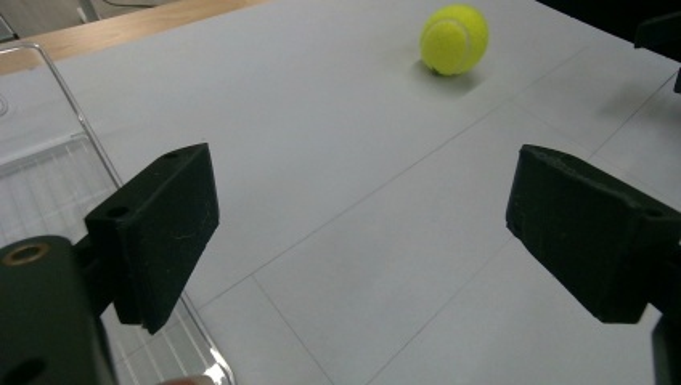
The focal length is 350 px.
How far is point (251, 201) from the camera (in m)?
0.251
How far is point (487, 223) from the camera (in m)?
0.260
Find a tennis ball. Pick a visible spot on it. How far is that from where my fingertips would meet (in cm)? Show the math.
Where the fingertips would meet: pixel (355, 177), depth ~ 10.8 cm
Tennis ball: pixel (455, 36), depth ~ 32.4 cm
Forward = object depth - fingertip depth = 32.4 - 10.8 = 21.6 cm
Right of the fingertips ~ 10.3 cm
Down from the fingertips ~ -14.2 cm
Total distance = sqrt(forward**2 + right**2 + down**2) = sqrt(21.6**2 + 10.3**2 + (-14.2)**2) = 27.8 cm
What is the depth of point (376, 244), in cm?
24.0
